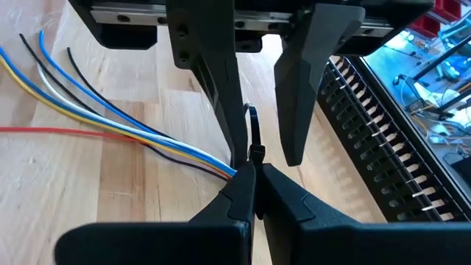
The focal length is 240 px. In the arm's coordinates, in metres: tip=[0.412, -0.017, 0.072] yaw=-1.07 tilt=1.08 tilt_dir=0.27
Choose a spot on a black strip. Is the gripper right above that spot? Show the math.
Black strip: pixel (79, 101)
Going straight down, the gripper lands at: (204, 227)
Offset right in the picture ≈ -0.112 m
Offset up in the picture ≈ 0.082 m
Picture right, in the arm's axes = (cos(yaw), sin(yaw)) = (cos(-1.07), sin(-1.07)) = (0.480, -0.877)
Picture up, in the arm's axes = (-sin(yaw), cos(yaw)) = (0.877, 0.480)
Move = offset right × picture right + offset up × picture up = -0.112 × (0.480, -0.877) + 0.082 × (0.877, 0.480) = (0.018, 0.138) m
Target = tip + move = (0.412, -0.017) + (0.018, 0.138) = (0.430, 0.121) m
Length of the move = √(0.018² + 0.138²) = 0.139 m
Lined up (within 0.02 m)? 0.139 ≥ 0.02, so no
